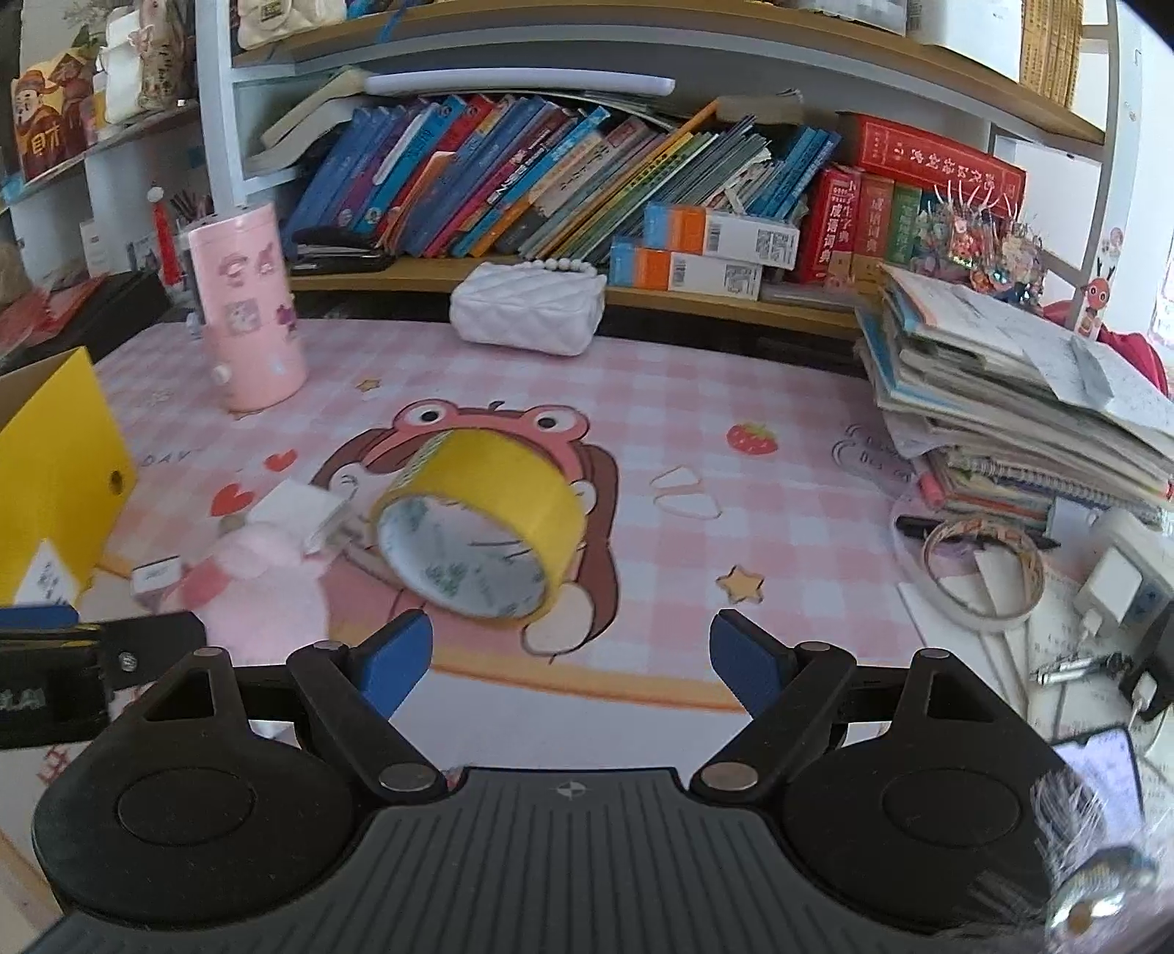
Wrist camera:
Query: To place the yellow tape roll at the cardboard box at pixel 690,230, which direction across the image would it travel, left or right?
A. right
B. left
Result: A
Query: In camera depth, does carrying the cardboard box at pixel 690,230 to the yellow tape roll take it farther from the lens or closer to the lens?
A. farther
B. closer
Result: B
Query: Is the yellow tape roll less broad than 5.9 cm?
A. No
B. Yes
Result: A
